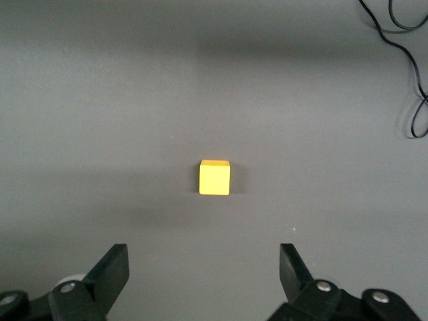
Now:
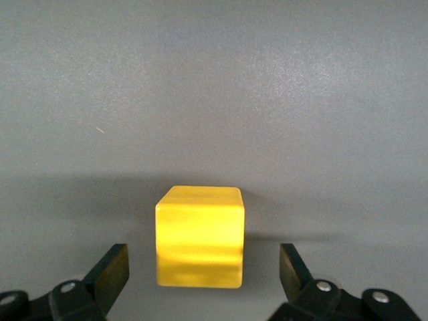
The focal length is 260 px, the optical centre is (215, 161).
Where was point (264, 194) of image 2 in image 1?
[238, 163]
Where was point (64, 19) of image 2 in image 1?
[160, 93]
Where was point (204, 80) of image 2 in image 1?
[215, 118]
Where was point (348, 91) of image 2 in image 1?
[272, 123]
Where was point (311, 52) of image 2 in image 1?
[257, 108]
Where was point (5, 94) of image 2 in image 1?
[134, 122]
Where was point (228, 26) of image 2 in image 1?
[225, 97]
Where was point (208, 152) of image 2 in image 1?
[216, 146]
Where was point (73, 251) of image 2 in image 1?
[160, 186]
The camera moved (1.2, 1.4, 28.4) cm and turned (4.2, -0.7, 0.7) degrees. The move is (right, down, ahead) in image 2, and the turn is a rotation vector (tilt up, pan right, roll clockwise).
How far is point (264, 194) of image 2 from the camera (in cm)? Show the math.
Same point in image 1: (238, 163)
Lens distortion: small
With the camera's turn undone = (238, 163) rotated by (-4.2, 0.7, -0.7) degrees = (241, 182)
Shift in x = 241 - 264 = -23 px
Pixels from centre = 241 - 215 = 26 px
Depth = (focal length * move right - pixels from centre * move ahead) / shift = (260 * 1.2 - 26 * 28.4) / (-23) = (312 - 738.4) / (-23) = -426.4 / (-23) = 18.5 cm
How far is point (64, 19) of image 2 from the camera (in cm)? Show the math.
Same point in image 1: (160, 93)
Lens distortion: small
With the camera's turn undone = (160, 93) rotated by (-4.2, 0.7, -0.7) degrees = (163, 114)
Shift in x = 163 - 64 = 99 px
Pixels from centre = 163 - 215 = -52 px
Depth = (focal length * move right - pixels from centre * move ahead) / shift = (260 * 1.2 - (-52) * 28.4) / 99 = (312 - (-1476.8)) / 99 = 1788.8 / 99 = 18.1 cm
